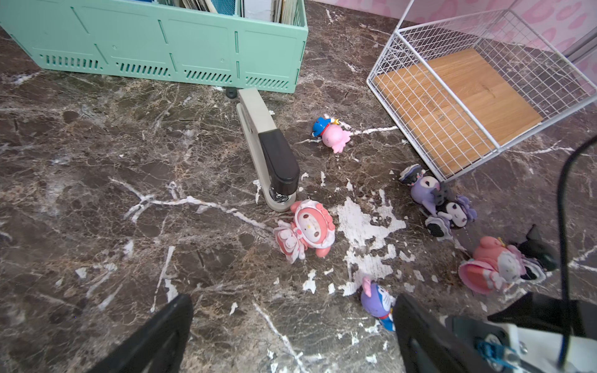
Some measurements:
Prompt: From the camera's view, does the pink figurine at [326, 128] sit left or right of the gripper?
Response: Right

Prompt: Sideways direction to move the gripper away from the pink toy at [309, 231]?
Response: Left

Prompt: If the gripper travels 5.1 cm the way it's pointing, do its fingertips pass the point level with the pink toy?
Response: No

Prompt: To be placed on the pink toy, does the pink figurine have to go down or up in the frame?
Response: Down

